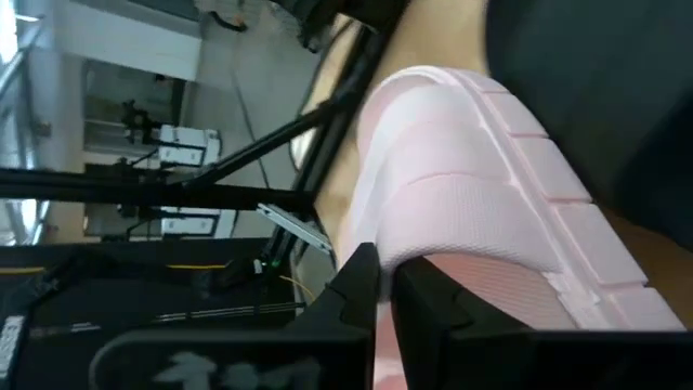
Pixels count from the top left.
Prompt: Tell me the distance from the camera to pixel <315, 95>. Report lengths in centimeters. A rough figure will do.
Response: 70 cm.

Prompt: How far into the scene is pixel <327, 76>, counting from the camera? Report lengths in centimeters. A rough figure will do.
Response: 67 cm.

Prompt: What is the depth value of pixel <118, 89>? Report lengths in centimeters. A rough figure will do.
Response: 437 cm.

Prompt: What is the distance between the camera and pixel <551, 268>? Report lengths in centimeters. A rough figure will do.
Response: 10 cm.

Prompt: Roughly how far is pixel <551, 268> from pixel <327, 76> in the actual scene? Report lengths in centimeters. A rough figure will do.
Response: 63 cm.

Prompt: Determine whether pixel <331, 93> is positioned at a distance of less than 30 cm from the camera. Return a boolean.
Response: False

